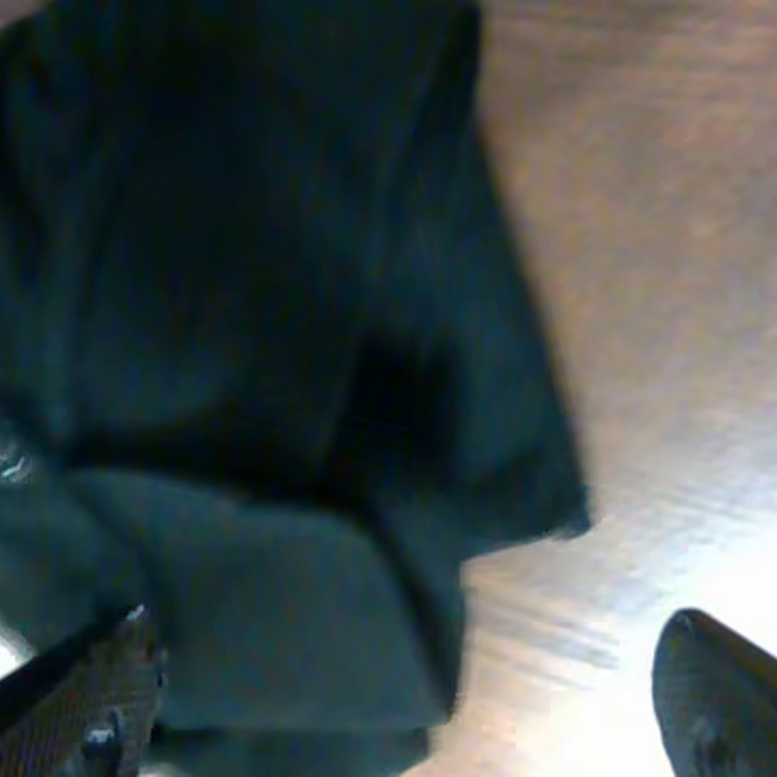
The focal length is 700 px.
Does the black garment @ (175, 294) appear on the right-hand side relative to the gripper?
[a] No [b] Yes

a

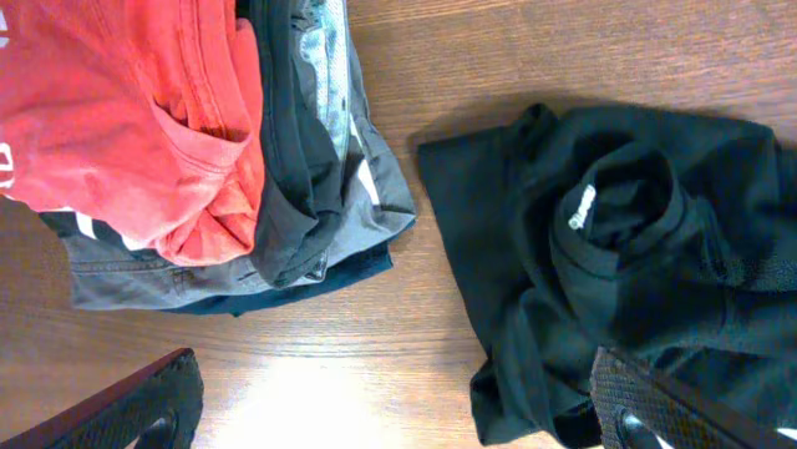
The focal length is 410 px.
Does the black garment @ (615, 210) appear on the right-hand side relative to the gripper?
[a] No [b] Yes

b

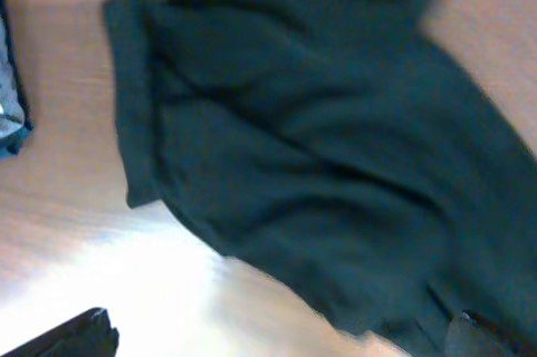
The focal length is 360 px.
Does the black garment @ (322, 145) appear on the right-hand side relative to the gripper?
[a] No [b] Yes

b

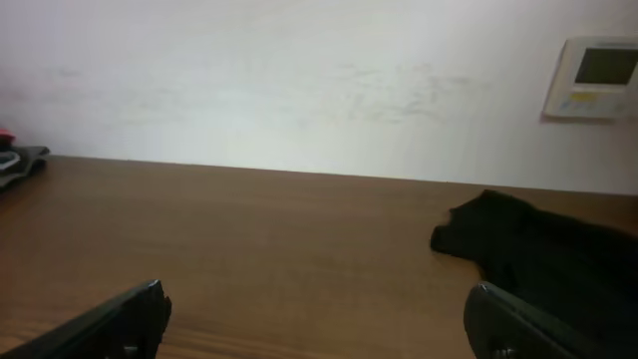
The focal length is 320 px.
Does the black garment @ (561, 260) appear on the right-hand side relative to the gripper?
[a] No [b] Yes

b

